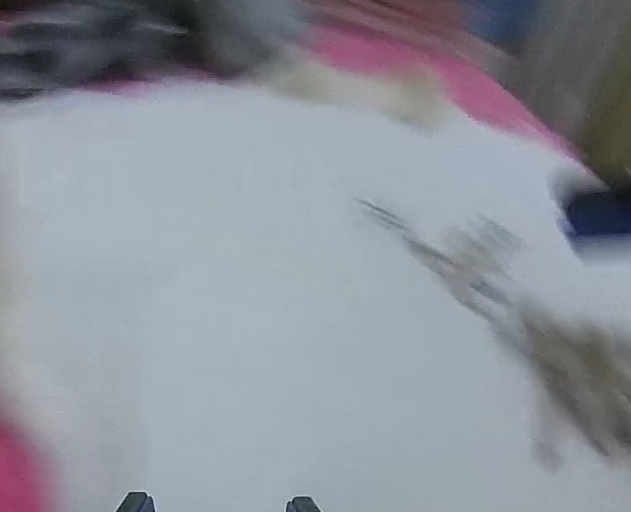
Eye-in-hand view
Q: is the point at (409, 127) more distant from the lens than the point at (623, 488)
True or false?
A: True.
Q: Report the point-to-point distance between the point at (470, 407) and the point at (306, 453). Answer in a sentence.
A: The direct distance between the point at (470, 407) and the point at (306, 453) works out to 8.7 cm.
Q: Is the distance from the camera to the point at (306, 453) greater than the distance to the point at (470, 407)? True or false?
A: False.
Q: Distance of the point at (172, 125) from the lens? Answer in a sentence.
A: In camera coordinates, the point at (172, 125) has a depth of 33.4 cm.
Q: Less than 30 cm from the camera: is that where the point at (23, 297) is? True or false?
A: True.
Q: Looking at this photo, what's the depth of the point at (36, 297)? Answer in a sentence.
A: The range from the camera to the point at (36, 297) is 20.7 cm.
